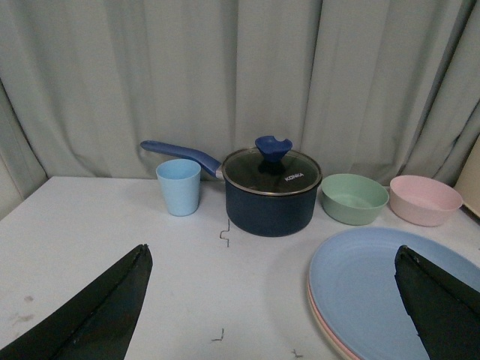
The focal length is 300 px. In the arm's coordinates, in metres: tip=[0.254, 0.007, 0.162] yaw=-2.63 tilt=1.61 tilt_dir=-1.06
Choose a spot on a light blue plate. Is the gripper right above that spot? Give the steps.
Light blue plate: pixel (355, 294)
Going straight down, the gripper lands: below the image
Error right in the image ≈ 0.154 m
Error up in the image ≈ 0.197 m
Image right, in the arm's axes = (cos(yaw), sin(yaw)) = (cos(-2.63), sin(-2.63)) = (-0.872, -0.490)
Image up, in the arm's axes = (-sin(yaw), cos(yaw)) = (0.490, -0.872)
Move = error right × image right + error up × image up = 0.154 × (-0.872, -0.490) + 0.197 × (0.490, -0.872) = (-0.038, -0.247) m
New position = tip + move = (0.254, 0.007) + (-0.038, -0.247) = (0.216, -0.240) m
Distance to move = √((-0.038)² + (-0.247)²) = 0.250 m
Lined up (within 0.02 m)? 0.250 ≥ 0.02, so no
